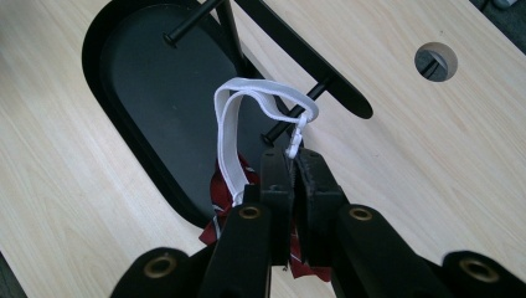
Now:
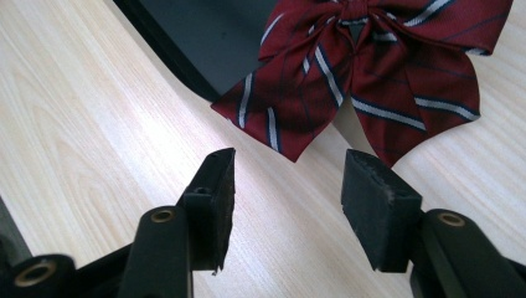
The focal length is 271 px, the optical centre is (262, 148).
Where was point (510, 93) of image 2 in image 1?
hidden
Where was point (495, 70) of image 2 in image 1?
hidden
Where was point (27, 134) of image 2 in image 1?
[38, 220]
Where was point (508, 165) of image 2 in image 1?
hidden
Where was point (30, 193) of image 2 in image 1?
[39, 267]
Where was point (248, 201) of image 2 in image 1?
hidden
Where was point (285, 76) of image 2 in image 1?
hidden
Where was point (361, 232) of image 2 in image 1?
on the gripper
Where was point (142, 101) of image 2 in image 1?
[137, 203]
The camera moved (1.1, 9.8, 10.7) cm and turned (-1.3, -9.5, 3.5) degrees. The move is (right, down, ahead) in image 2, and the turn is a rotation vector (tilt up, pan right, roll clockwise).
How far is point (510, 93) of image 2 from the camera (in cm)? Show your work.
In image 1: hidden, so can't triangulate
Depth by eye ≈ 16.0 cm
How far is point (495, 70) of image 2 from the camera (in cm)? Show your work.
In image 1: hidden, so can't triangulate
Depth by eye ≈ 16.3 cm
